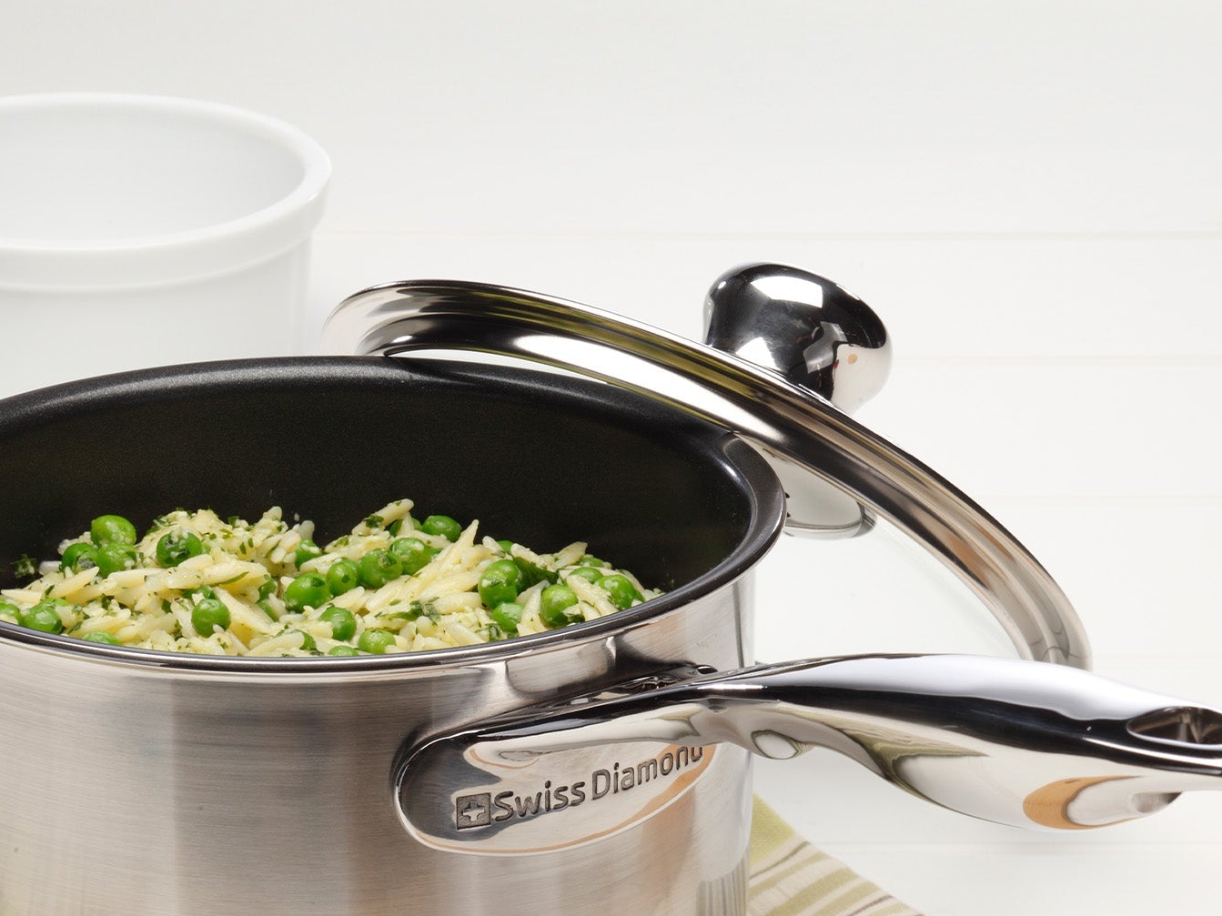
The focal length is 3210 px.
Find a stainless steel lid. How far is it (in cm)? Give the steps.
Location: (750, 395)
Endpoints: (350, 296), (1077, 618)
Apparent span = √((1077 - 350)² + (618 - 296)²) = 795 px
Physical span ≈ 17.5 cm
Distance from the camera = focal length × physical span / apparent span = 3210 × 17.5 / 795 = 70.7 cm
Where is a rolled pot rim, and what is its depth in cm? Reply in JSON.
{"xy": [205, 663], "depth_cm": 57.7}
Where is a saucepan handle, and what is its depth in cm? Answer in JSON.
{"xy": [854, 716], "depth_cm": 55.7}
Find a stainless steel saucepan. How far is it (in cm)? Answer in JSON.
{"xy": [436, 776], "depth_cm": 58.5}
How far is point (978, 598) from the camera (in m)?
0.715
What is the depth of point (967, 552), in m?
0.705
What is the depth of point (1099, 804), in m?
0.540
